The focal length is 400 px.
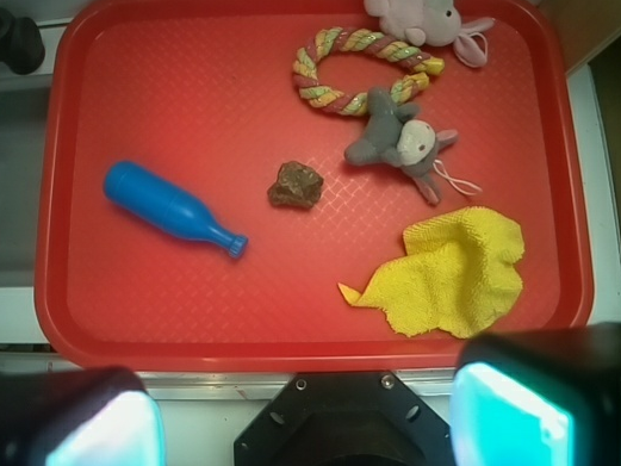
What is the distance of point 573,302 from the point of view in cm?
27.7

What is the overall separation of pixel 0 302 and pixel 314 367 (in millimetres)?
246

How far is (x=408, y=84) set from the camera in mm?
292

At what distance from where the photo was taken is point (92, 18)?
0.304 meters

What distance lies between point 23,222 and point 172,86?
15.8 centimetres

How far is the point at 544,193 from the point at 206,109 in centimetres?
26.9

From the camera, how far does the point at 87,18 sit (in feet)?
0.995

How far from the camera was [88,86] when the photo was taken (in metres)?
0.306

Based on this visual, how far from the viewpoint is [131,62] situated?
30.9 cm

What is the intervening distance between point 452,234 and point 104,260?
249 mm

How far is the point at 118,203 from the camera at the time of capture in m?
0.276

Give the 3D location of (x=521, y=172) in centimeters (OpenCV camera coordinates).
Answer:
(16.3, -4.7, 29.8)

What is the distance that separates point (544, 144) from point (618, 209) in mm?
79

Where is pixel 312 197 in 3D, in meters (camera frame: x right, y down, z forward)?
(0.002, -0.025, 0.280)

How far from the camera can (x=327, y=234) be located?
292mm

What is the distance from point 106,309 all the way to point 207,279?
0.258 feet

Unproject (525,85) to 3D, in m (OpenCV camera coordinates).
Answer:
(0.173, -0.119, 0.307)

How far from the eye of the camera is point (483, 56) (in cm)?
30.1
